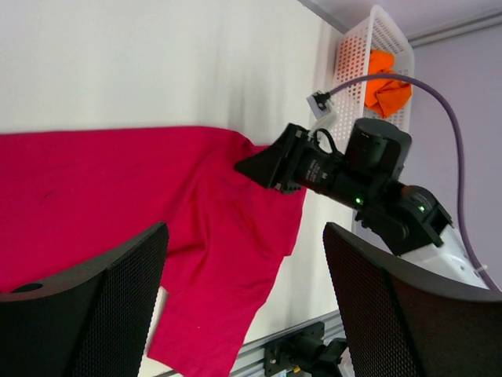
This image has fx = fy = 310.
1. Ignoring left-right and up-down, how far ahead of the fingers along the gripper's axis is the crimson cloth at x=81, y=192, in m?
~0.162 meters.
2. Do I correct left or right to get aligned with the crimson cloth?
Left.
